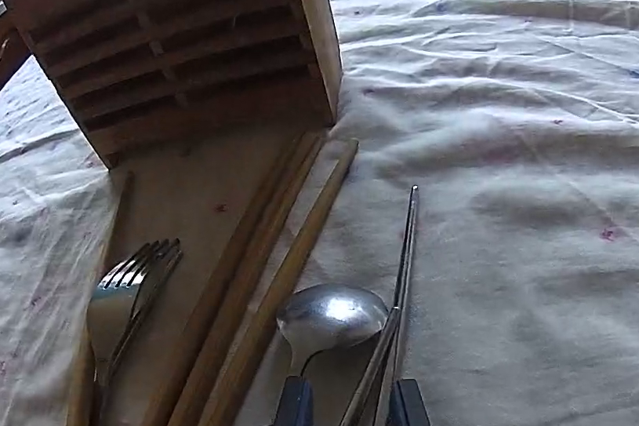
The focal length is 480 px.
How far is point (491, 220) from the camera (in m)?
0.169
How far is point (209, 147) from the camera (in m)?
0.237
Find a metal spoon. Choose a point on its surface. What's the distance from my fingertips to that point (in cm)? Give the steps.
Where the fingertips would meet: at (349, 399), depth ≈ 12.9 cm
Metal spoon: at (336, 314), depth ≈ 14.9 cm
Forward = object depth − fingertip depth = 14.9 − 12.9 = 2.0 cm
Right of the fingertips ≈ -0.4 cm
Down from the fingertips ≈ -2.2 cm
Straight-line distance = √(forward² + right² + down²) = √(2.0² + (-0.4)² + (-2.2)²) = 3.0 cm
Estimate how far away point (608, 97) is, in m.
0.200
